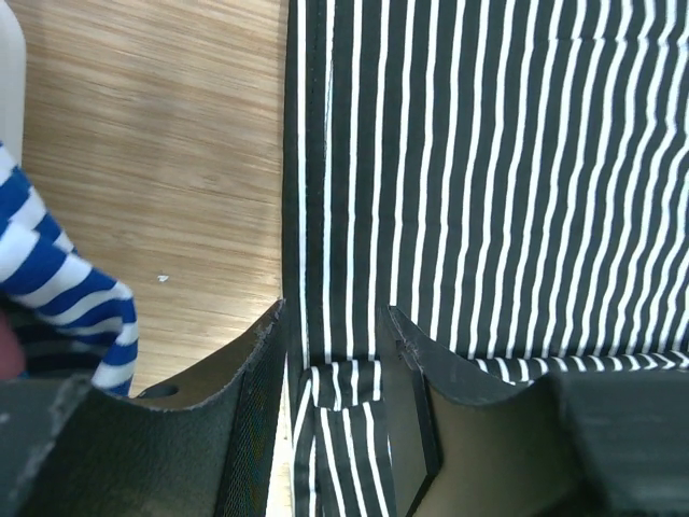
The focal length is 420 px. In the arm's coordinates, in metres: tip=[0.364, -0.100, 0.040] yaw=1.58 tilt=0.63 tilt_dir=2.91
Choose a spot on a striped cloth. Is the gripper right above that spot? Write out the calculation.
Striped cloth: at (72, 315)
Where the gripper would land: (325, 287)
Offset right in the image ~ -0.063 m
Offset up in the image ~ 0.024 m (measured in the arm's xy plane; from this camera angle, the point appears below the landing spot)
Image right, in the arm's axes = (cos(yaw), sin(yaw)) = (cos(1.58), sin(1.58)) = (-0.009, 1.000)
Image up, in the arm's axes = (-sin(yaw), cos(yaw)) = (-1.000, -0.009)
Move = offset right * image right + offset up * image up = -0.063 * (-0.009, 1.000) + 0.024 * (-1.000, -0.009) = (-0.023, -0.063) m
Target = tip + move = (0.364, -0.100) + (-0.023, -0.063) = (0.341, -0.163) m
Distance to move = sqrt((-0.023)**2 + (-0.063)**2) = 0.067 m
Lined up (within 0.02 m)? 0.067 >= 0.02, so no
